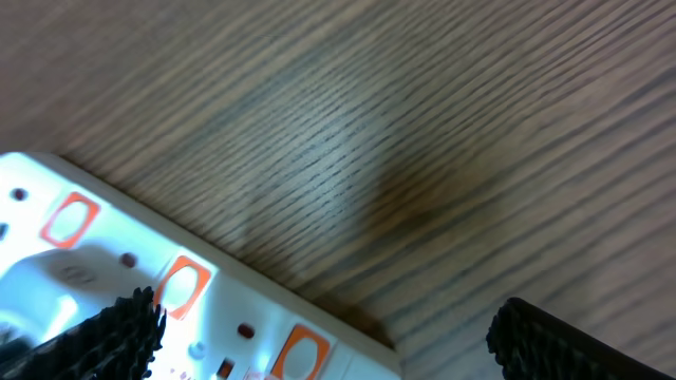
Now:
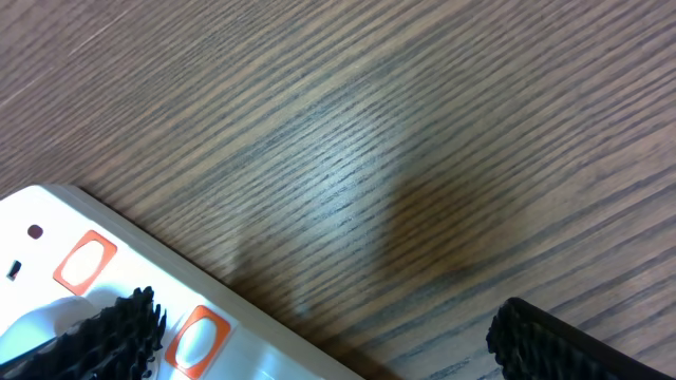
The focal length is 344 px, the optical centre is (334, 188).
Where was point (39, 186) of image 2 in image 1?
[20, 154]
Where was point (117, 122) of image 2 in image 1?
[93, 92]
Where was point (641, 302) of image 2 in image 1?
[574, 236]
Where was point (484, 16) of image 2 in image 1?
out of view
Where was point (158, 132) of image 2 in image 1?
[135, 100]
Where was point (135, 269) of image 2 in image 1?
[120, 226]
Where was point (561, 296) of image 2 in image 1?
[508, 234]
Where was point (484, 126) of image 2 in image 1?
[438, 84]
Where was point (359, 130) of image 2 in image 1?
[325, 91]
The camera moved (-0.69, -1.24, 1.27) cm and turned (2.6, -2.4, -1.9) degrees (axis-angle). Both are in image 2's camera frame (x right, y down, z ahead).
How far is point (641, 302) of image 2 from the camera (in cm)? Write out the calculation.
Same point in image 1: (574, 236)
Lens distortion: small
Without the rotation = (574, 236) rotated by (-2.6, 2.4, 1.9) degrees = (596, 262)
Parallax in x = 596 - 641 = -45 px
Pixels from centre = 596 - 334 = 262 px
Depth = (focal length * move right - pixels from centre * move ahead) / parallax = (344 * (-0.69) - 262 * 1.27) / (-45) = (-237.36 - 332.74) / (-45) = -570.1 / (-45) = 12.7 cm
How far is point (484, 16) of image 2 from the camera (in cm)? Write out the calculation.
Same point in image 1: out of view, so can't triangulate
Depth: about 14.0 cm
